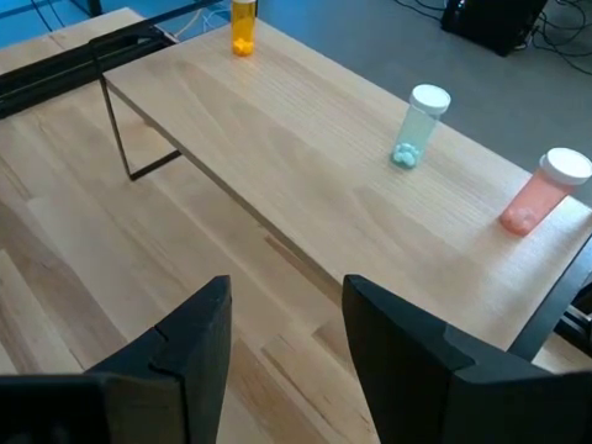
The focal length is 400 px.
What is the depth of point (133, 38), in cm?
68.7
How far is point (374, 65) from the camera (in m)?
2.256
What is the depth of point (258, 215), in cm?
29.2
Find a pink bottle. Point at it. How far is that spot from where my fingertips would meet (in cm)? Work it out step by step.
Where the fingertips would meet: at (295, 289), depth ≈ 10.9 cm
Pink bottle: at (564, 172), depth ≈ 24.1 cm
Ahead = object depth - fingertip depth = 24.1 - 10.9 = 13.2 cm
Right of the fingertips ≈ 17.7 cm
Down from the fingertips ≈ -4.9 cm
Total distance = √(ahead² + right² + down²) = √(13.2² + 17.7² + (-4.9)²) = 22.6 cm
